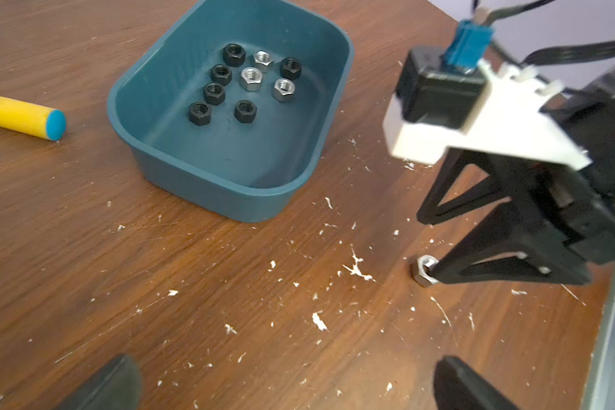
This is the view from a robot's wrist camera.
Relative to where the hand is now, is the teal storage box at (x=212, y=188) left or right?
left
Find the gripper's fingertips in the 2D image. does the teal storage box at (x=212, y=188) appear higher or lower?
higher
